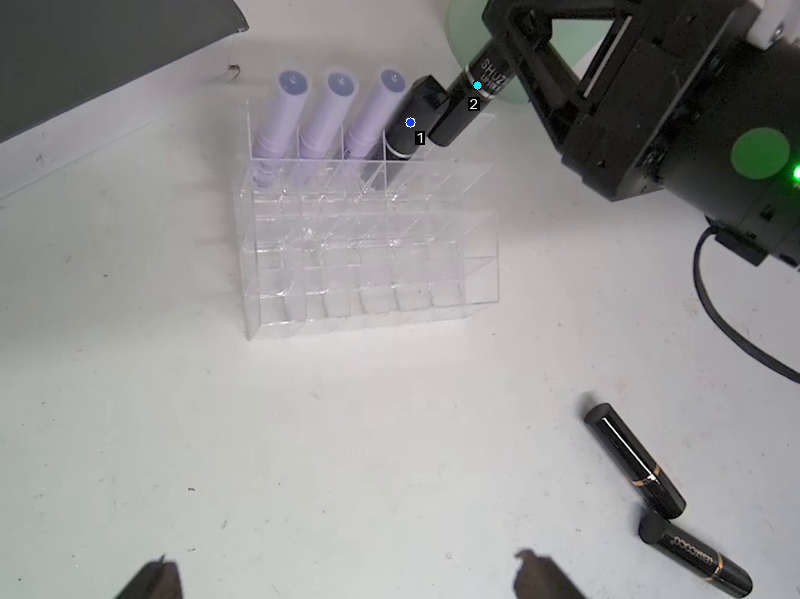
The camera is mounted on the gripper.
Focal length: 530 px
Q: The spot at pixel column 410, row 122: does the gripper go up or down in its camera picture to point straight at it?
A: up
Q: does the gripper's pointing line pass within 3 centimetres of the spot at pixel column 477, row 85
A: No
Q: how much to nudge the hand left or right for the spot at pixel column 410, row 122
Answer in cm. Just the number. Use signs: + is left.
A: -3.0
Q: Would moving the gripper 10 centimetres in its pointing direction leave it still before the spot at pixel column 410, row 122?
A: Yes
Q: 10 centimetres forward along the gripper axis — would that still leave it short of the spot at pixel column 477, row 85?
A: Yes
